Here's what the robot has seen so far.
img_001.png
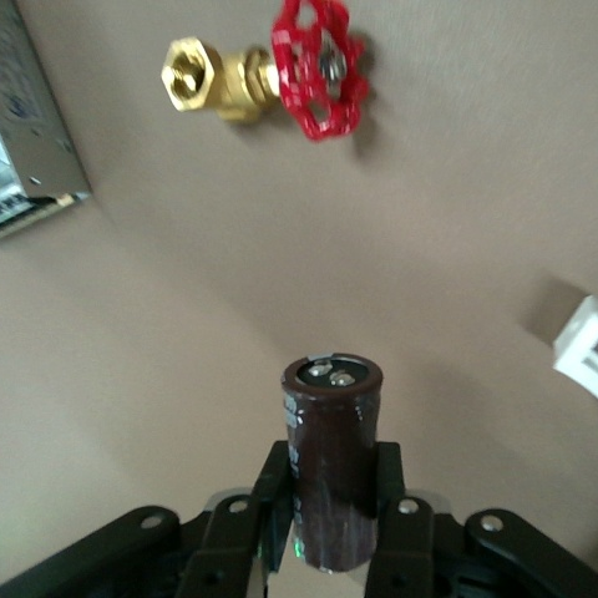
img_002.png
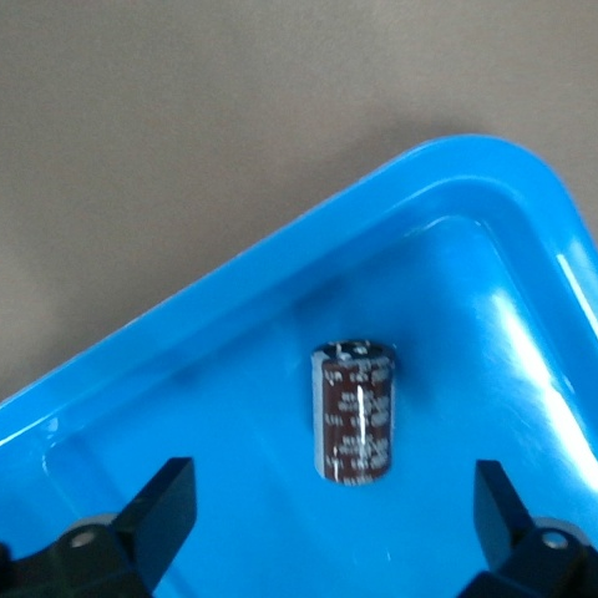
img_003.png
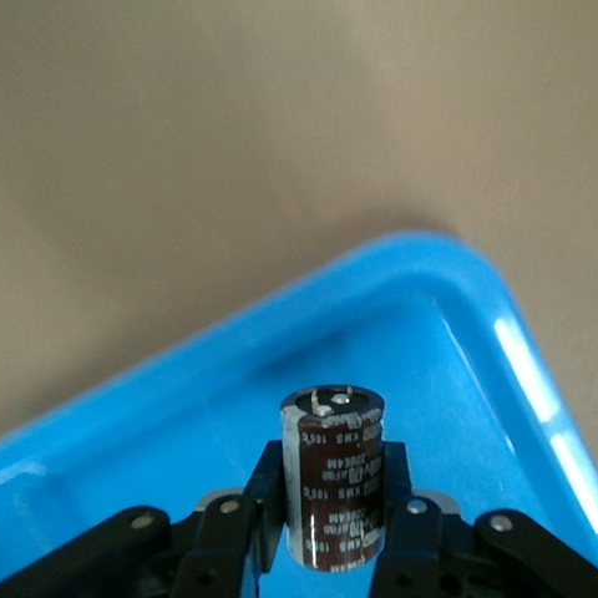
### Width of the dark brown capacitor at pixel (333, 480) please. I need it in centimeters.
2.7

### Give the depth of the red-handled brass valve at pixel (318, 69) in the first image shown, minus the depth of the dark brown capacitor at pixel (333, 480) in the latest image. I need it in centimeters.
3.9

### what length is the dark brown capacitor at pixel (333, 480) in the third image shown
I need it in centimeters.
5.1

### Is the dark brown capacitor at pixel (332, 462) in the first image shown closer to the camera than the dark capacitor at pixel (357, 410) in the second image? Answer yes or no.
Yes.

